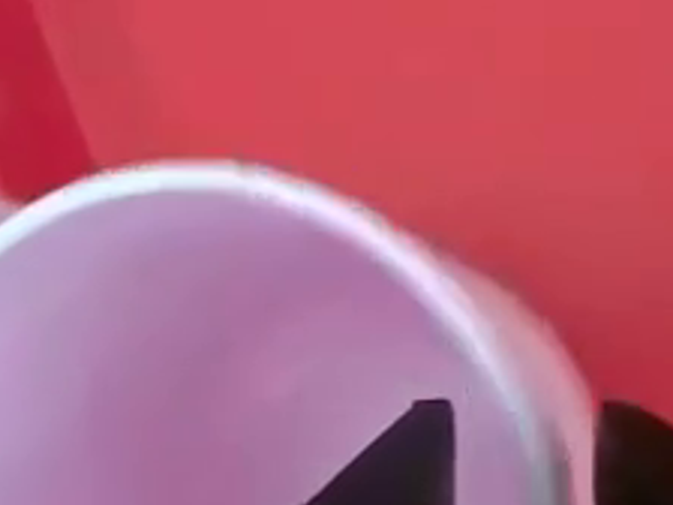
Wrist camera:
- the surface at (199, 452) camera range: 161 mm
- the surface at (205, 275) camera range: 138 mm
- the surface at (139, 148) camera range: 218 mm
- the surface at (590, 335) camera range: 181 mm
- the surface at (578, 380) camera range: 178 mm
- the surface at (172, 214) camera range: 121 mm
